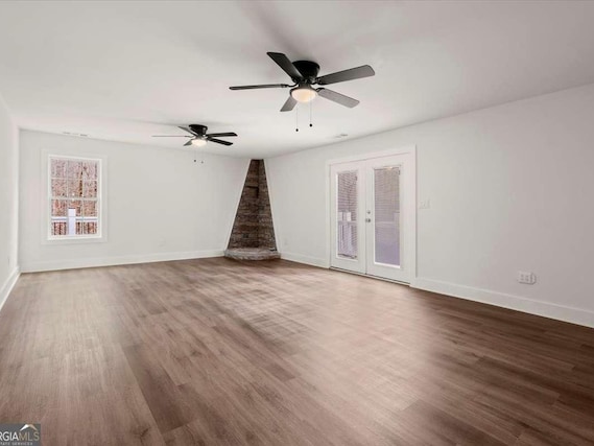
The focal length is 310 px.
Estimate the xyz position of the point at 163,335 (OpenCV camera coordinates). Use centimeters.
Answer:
(-127, 107, 299)

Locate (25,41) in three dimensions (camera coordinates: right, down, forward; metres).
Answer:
(-2.24, -1.50, 2.64)

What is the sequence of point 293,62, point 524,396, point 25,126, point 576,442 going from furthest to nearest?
1. point 25,126
2. point 293,62
3. point 524,396
4. point 576,442

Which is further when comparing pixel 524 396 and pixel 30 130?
pixel 30 130

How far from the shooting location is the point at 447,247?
443 centimetres

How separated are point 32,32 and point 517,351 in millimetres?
4759

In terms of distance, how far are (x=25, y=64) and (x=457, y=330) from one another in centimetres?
498

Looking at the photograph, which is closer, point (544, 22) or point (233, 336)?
point (544, 22)

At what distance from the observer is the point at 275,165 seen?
8.03 metres

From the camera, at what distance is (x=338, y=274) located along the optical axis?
5881 mm

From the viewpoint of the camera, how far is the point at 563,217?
3.36 m

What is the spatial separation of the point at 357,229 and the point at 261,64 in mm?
3671

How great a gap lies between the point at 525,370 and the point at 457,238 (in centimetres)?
228

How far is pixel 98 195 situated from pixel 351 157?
524 cm

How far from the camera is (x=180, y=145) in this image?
6864 millimetres

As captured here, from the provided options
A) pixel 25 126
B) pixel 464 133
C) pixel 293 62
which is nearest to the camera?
pixel 293 62

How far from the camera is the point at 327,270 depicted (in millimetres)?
6325

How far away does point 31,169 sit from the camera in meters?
5.91

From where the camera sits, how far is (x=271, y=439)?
5.33 ft

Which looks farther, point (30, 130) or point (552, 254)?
point (30, 130)

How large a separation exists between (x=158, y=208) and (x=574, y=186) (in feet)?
24.2

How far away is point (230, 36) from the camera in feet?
8.11

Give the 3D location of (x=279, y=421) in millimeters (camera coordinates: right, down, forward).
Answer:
(-98, 1128, 1764)
